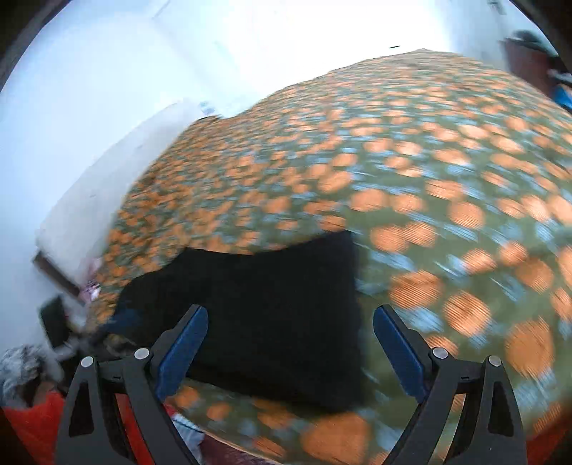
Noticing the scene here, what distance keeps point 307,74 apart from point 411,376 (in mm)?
2398

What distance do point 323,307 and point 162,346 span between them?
183mm

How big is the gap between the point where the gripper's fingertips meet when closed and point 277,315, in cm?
13.3

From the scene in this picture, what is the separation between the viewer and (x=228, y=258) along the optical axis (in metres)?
0.380

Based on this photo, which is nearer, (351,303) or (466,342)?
(466,342)

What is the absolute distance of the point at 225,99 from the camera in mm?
2021

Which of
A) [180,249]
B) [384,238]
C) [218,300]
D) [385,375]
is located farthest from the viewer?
[180,249]

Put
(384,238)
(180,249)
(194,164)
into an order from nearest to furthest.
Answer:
1. (384,238)
2. (180,249)
3. (194,164)

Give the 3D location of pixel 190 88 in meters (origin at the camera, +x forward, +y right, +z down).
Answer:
(1.654, -1.019, -1.613)

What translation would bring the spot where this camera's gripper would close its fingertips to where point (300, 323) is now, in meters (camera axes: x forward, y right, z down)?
(0.102, 0.010, 0.048)

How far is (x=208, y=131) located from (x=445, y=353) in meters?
1.643

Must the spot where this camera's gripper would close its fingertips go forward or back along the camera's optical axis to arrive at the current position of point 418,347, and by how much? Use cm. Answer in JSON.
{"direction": "back", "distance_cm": 5.9}

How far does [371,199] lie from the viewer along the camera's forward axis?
1.012 ft

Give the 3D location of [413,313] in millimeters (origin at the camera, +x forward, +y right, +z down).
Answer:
(178, 116, 63)

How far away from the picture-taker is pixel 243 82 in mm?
1842

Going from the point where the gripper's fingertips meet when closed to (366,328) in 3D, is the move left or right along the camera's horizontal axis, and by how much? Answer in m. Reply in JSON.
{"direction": "right", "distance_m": 0.072}

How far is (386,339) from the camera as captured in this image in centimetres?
9.2

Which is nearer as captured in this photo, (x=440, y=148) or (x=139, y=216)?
(x=440, y=148)

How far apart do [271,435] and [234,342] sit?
13.6 centimetres

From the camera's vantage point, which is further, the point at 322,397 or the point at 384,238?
the point at 384,238

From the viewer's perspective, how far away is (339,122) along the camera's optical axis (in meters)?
0.541

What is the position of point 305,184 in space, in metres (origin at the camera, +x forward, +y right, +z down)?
(0.431, 0.031, -0.123)

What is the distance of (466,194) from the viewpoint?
218 mm

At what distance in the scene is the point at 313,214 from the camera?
1.168 ft

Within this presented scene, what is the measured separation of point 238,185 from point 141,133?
110.9 centimetres

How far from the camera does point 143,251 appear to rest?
0.710m

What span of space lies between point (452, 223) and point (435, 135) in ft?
0.762
